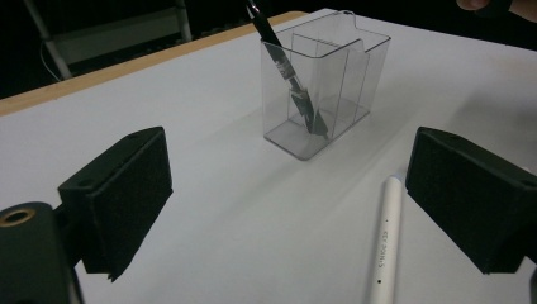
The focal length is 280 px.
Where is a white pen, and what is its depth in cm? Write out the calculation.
Pixel: (385, 243)
Opposite edges: (378, 239), (398, 241)
Size in pixels = sqrt((398 - 378)**2 + (241 - 239)**2) = 20 px
True size ~ 1.4 cm
Distance from the camera = focal length * true size / size in pixels = 280 * 1.4 / 20 = 19.6 cm
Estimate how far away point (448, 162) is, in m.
0.071
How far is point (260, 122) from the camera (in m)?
0.315
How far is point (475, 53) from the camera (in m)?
0.455
